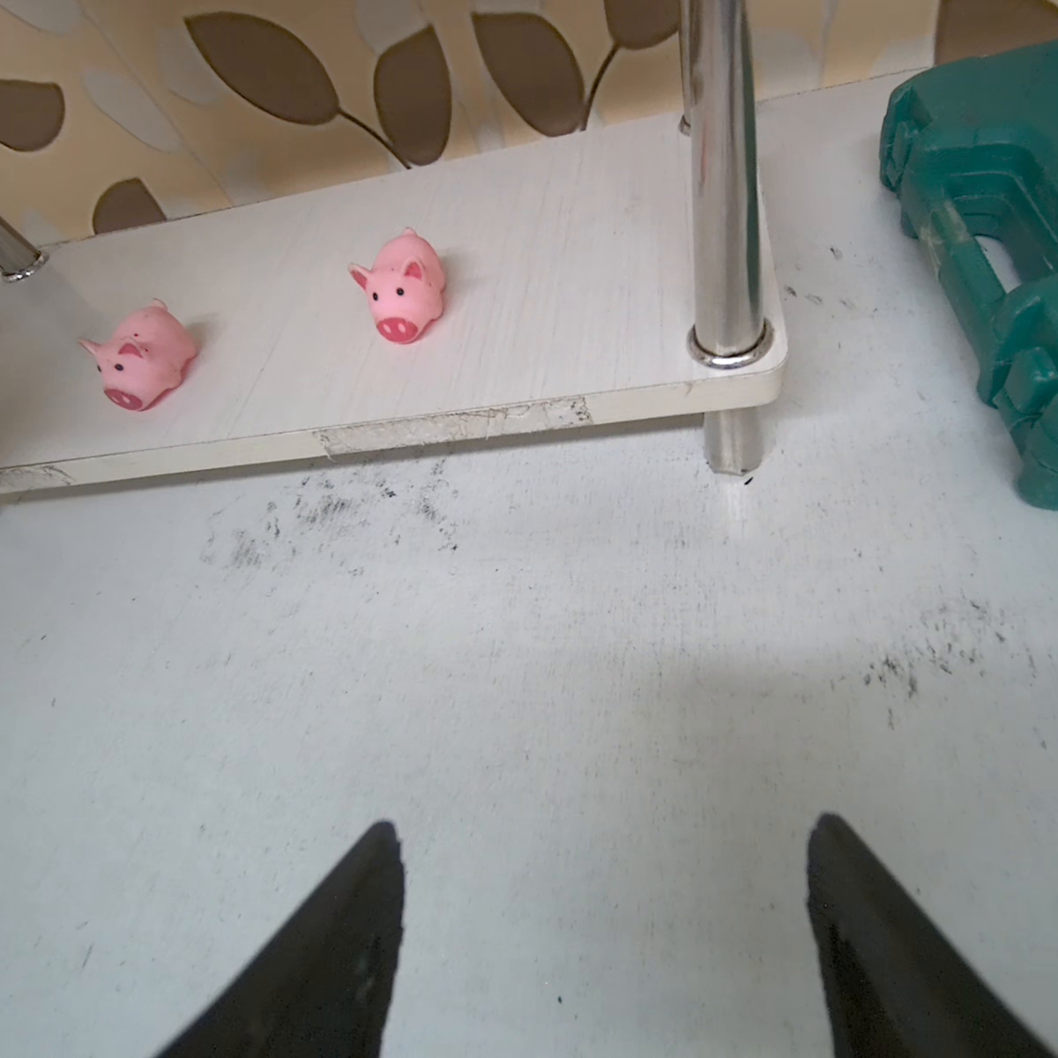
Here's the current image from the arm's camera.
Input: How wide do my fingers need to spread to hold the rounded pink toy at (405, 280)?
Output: 1.4 inches
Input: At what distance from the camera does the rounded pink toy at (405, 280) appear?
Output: 10.4 inches
